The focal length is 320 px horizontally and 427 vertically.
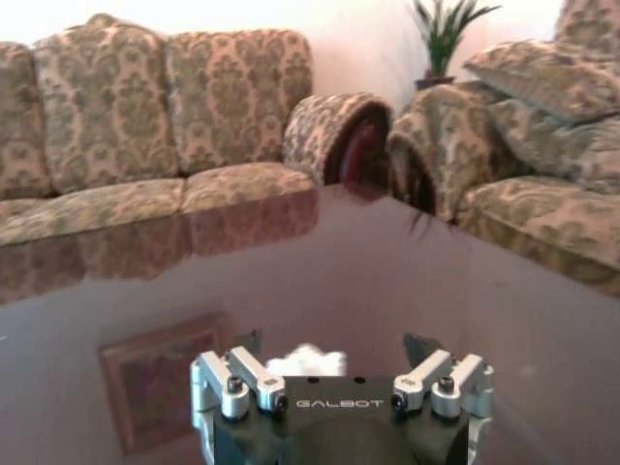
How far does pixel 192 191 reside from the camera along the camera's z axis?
116.1cm

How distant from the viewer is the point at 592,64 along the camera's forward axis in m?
0.918

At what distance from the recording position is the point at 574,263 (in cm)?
65.7

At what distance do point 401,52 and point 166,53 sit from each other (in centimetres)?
152.8

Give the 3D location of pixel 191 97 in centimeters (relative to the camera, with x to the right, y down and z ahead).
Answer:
(-58.5, -50.4, 150.9)

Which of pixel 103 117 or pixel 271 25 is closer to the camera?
pixel 103 117

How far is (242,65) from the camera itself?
61.88 inches

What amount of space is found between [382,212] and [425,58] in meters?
1.974

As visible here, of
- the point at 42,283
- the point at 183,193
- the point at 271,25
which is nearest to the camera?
the point at 42,283

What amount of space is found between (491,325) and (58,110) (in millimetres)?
1729

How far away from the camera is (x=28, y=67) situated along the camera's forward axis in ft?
4.401

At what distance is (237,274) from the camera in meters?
0.471

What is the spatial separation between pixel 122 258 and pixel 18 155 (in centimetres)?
121.6

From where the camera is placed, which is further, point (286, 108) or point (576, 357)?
point (286, 108)

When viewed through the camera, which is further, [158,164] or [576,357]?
[158,164]

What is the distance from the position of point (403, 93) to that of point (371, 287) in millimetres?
2090

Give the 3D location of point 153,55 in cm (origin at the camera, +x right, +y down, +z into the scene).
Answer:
(-75.8, -64.6, 148.7)

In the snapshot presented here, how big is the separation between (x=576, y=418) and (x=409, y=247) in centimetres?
29.6

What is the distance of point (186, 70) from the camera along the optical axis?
1505 millimetres

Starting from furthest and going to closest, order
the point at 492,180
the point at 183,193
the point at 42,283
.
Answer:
the point at 183,193, the point at 492,180, the point at 42,283

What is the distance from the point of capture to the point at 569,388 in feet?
0.911

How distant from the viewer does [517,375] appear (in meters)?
0.292

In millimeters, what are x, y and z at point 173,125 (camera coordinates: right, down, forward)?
(-668, -402, 1506)
